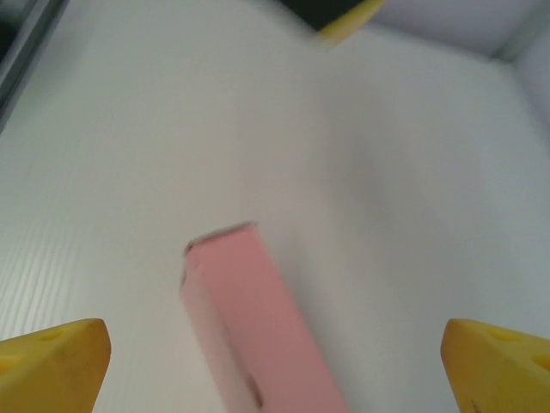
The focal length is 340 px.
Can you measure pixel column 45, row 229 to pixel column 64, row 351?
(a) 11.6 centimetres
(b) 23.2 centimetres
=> (b)
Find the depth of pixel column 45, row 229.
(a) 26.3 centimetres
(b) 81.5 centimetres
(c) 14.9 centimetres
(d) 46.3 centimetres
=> (a)
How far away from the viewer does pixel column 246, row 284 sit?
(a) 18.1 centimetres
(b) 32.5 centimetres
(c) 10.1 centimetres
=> (a)
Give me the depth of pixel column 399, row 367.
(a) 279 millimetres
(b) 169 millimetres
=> (a)
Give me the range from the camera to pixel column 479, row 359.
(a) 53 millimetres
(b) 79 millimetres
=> (b)
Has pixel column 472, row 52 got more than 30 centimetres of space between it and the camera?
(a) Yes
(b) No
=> (a)
